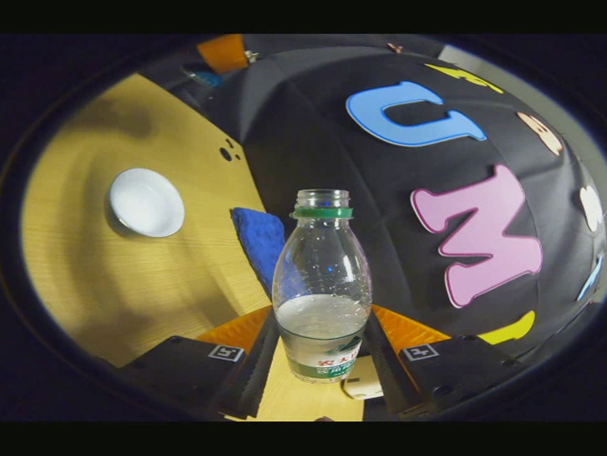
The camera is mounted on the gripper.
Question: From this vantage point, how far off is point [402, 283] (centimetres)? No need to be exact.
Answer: 47 centimetres

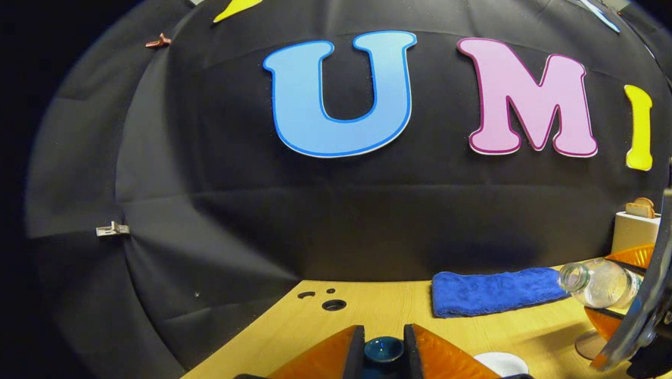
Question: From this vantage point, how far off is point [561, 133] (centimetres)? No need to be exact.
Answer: 33 centimetres

